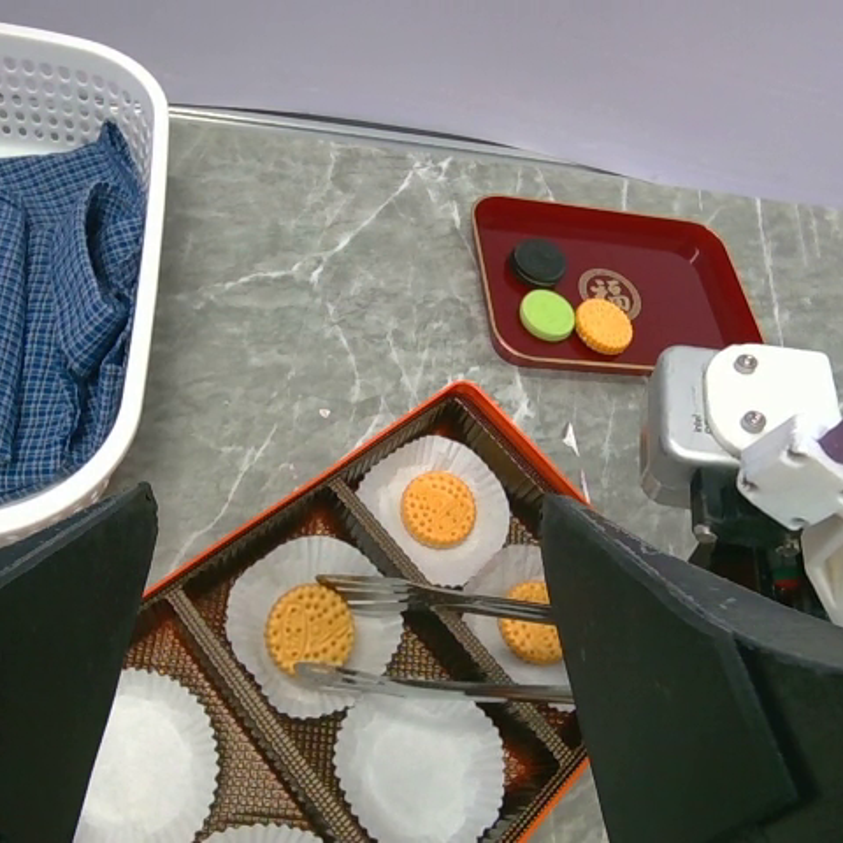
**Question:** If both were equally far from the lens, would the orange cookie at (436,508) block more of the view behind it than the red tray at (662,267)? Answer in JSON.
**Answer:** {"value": "no"}

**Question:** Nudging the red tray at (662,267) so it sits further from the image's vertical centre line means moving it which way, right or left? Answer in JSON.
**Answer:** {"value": "right"}

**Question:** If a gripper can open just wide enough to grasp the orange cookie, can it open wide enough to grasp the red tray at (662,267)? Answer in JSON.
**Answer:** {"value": "no"}

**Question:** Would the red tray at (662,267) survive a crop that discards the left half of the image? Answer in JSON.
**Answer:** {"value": "yes"}

